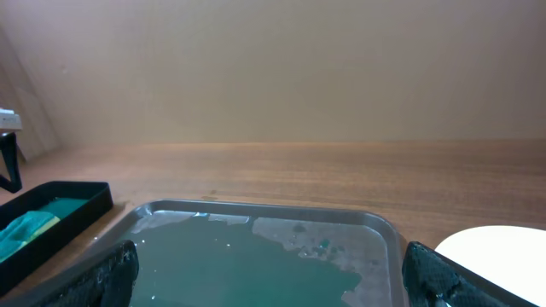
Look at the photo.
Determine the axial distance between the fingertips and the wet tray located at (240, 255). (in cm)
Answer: ~19.3 centimeters
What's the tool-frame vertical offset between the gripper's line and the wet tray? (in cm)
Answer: down 19.3 centimeters
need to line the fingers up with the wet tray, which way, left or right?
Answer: left
